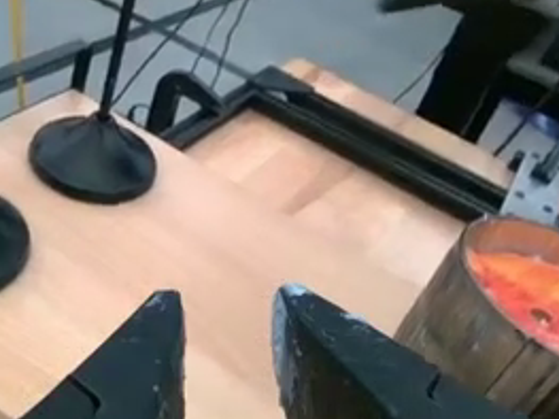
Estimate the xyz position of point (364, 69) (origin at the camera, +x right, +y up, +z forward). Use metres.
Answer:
(0.369, 0.638, 3.220)

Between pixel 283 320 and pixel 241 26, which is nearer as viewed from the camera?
pixel 283 320

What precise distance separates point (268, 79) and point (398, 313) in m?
0.503

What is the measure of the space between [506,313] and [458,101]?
86.2cm

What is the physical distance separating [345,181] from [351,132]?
93 mm

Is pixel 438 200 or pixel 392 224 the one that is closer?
pixel 392 224

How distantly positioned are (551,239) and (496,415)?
0.743 feet

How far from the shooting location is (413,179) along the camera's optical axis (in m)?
0.743

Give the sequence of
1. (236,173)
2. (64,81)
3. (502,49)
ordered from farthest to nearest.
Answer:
(502,49) → (236,173) → (64,81)

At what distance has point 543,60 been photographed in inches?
39.42

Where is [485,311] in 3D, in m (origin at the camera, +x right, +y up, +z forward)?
(0.064, -0.032, 0.234)

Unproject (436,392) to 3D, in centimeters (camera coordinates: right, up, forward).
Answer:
(1.6, -1.9, 7.4)

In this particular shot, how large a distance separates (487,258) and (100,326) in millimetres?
154

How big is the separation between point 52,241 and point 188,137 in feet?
1.231

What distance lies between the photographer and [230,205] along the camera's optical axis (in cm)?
37.2

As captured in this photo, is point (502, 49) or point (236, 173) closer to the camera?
point (236, 173)

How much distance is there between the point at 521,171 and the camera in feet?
2.680

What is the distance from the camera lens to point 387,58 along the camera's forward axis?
3402 mm

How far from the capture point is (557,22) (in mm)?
977

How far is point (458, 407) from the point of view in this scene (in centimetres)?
7.1

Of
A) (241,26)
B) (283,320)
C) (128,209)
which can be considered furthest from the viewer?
(241,26)

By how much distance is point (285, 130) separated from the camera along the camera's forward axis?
0.758 meters

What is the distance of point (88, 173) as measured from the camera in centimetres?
33.6
